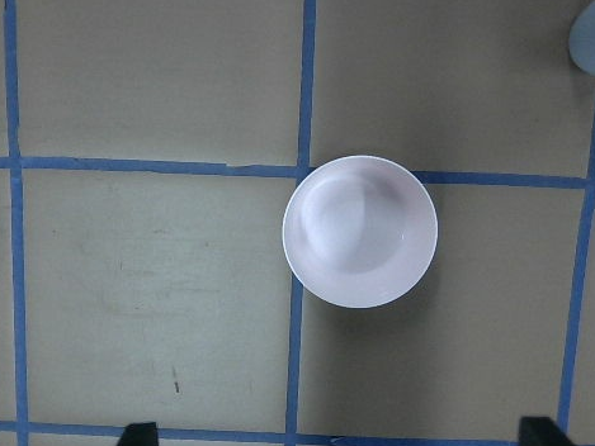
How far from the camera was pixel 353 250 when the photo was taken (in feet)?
1.625

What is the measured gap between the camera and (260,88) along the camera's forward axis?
0.477 meters

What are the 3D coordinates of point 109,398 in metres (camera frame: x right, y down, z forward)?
(-0.167, 0.156, 0.521)

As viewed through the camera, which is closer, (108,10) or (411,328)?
(108,10)

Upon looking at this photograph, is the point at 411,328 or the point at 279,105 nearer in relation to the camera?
the point at 279,105

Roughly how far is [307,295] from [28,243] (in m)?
0.243

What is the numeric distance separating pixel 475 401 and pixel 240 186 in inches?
10.99

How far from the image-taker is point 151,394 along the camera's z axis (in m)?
0.520

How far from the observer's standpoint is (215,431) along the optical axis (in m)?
0.526

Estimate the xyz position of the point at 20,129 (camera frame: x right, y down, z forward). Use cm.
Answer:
(-22.9, -7.7, 48.3)

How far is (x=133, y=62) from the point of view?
0.474 metres

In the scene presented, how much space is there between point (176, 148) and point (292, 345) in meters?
0.196

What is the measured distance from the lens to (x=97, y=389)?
1.705ft

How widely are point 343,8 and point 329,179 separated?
0.449 ft

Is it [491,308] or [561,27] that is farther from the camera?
[491,308]

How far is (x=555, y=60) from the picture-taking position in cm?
47.3

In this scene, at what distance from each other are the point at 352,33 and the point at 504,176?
172 mm

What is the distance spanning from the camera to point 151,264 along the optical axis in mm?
501

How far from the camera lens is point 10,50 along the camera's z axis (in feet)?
1.550

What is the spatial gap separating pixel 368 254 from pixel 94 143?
24.6cm

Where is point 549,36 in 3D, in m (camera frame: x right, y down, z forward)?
(0.202, -0.150, 0.470)
